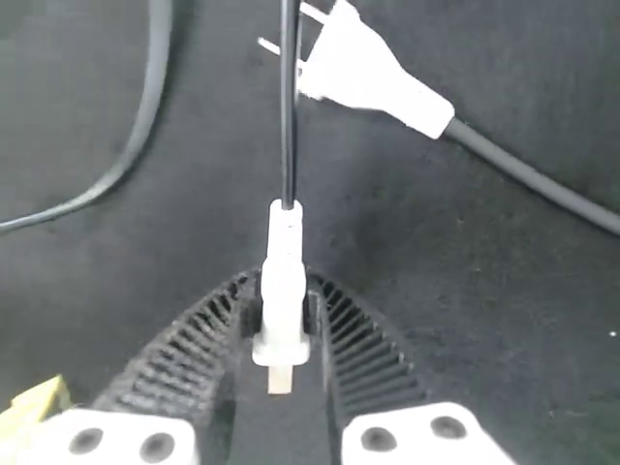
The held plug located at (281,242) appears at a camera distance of 0.120 m.
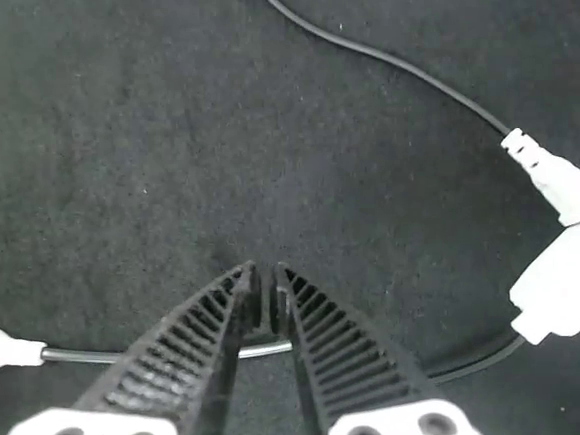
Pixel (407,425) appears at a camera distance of 0.077 m.
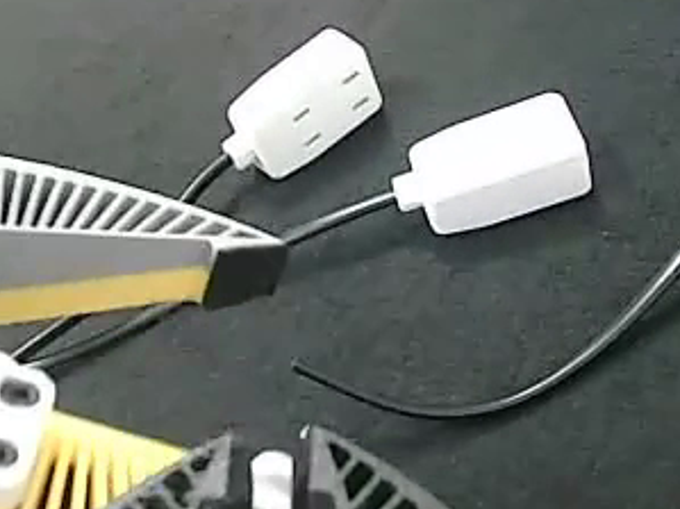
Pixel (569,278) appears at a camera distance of 0.301 m.
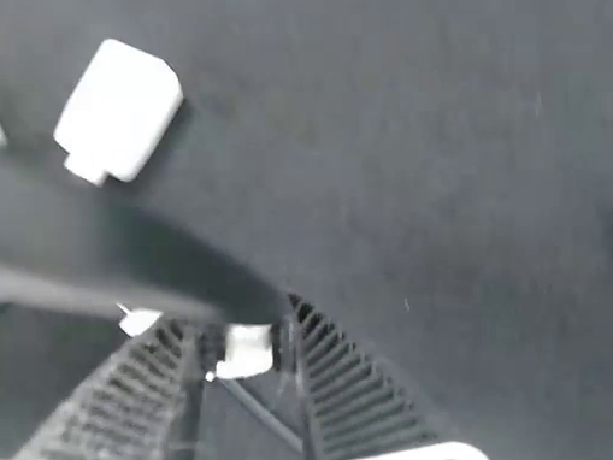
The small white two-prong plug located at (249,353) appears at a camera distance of 0.124 m.
